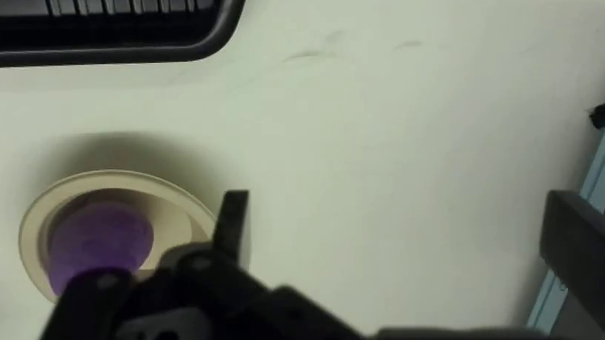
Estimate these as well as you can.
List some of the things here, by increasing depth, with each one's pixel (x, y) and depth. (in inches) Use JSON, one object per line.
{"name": "purple ball", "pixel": [108, 234], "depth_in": 15.0}
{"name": "beige bowl", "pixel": [175, 217], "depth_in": 16.8}

